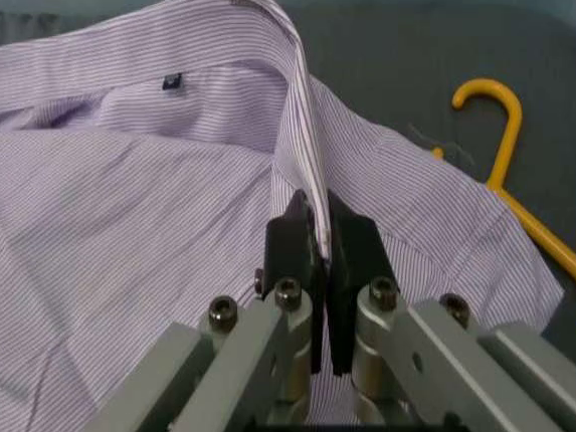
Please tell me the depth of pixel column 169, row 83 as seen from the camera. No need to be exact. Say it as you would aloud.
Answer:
twenty-two centimetres
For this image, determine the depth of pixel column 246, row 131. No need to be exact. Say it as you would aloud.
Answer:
twenty-two centimetres
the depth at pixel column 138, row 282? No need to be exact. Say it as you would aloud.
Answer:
twenty centimetres
